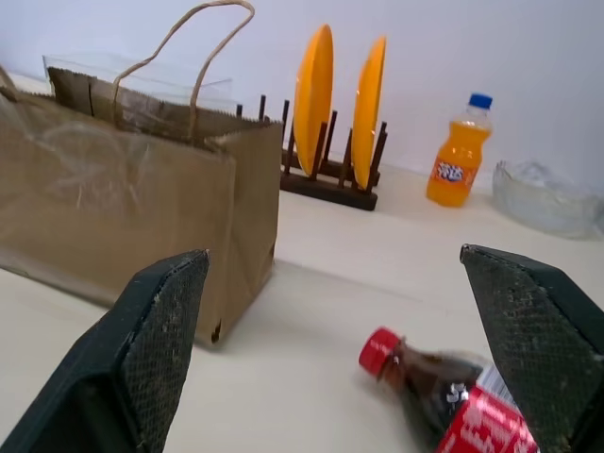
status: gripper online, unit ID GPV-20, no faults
How far apart, point to point, are the small cola bottle at <444, 397> and point <176, 386>? A rough figure will do.
6in
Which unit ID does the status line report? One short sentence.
The unit ID is GPV-20.
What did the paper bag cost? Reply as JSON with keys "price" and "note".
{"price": null, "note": "can't tell the price from a photo"}
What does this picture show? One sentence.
A gripper's view of a white tabletop with a paper bag, a rack of orange plates, two drink bottles and a clear bowl.
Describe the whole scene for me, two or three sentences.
A brown paper bag with twisted handles stands on the left of a white surface, with two orange plates upright in a dark rack behind it. A bottle of orange drink and a clear bowl are at the back right, against a pale wall. In front, a dark drink bottle with a red cap and red label lies on its side between two black gripper fingers.
If you stretched a string from point <565, 308> straight to point <161, 352>, how long would it be? A rough figure will do.
3in
Which of point <571, 225> and point <176, 386> is at the greater distance from the camera?
point <571, 225>
The small cola bottle at <444, 397> is how far from the camera? A rough figure will do.
8in
